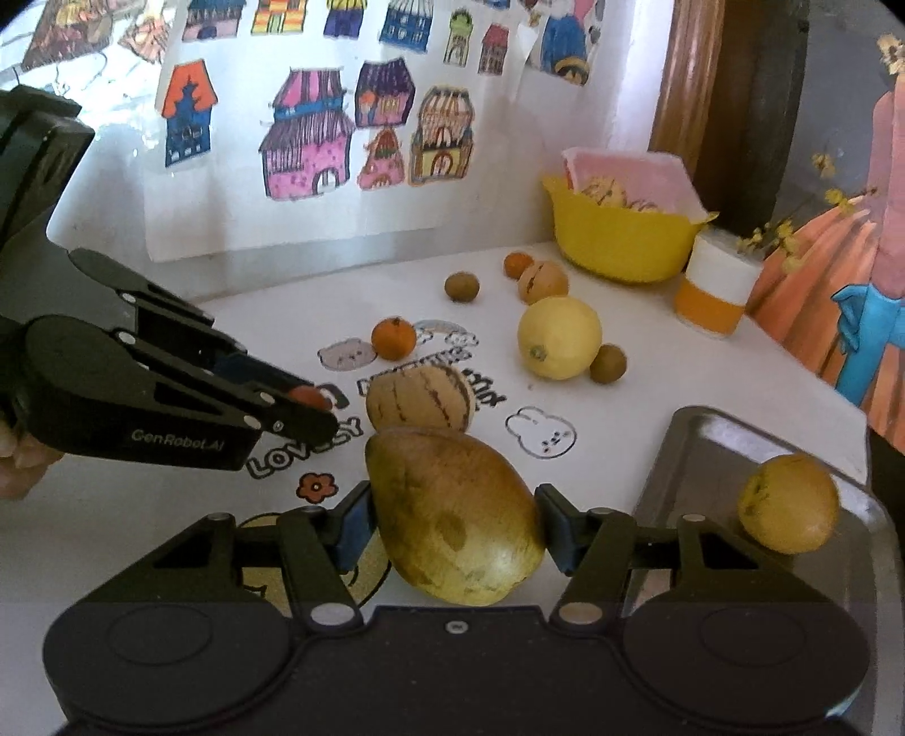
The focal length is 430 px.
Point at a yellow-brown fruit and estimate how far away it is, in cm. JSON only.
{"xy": [460, 527], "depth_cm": 10.7}
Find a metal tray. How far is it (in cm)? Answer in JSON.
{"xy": [708, 456], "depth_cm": 23.5}
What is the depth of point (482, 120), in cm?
37.5
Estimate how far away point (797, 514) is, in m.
0.15
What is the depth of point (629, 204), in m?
0.40
